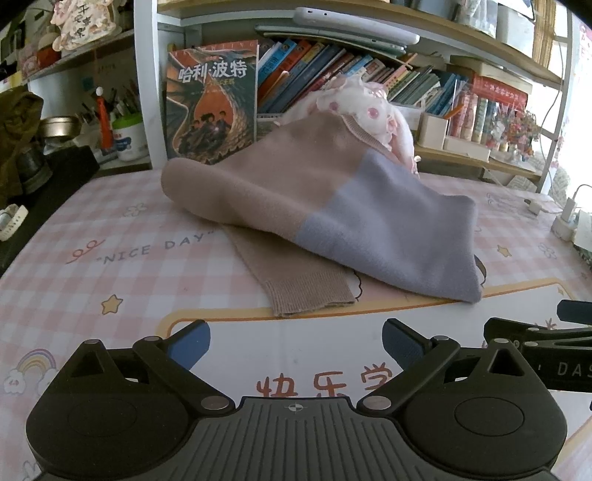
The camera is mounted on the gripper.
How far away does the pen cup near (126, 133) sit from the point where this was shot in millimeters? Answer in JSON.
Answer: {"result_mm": 479}
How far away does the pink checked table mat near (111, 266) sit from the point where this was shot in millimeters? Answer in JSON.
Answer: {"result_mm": 269}
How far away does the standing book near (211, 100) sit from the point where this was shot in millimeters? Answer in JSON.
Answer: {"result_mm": 393}
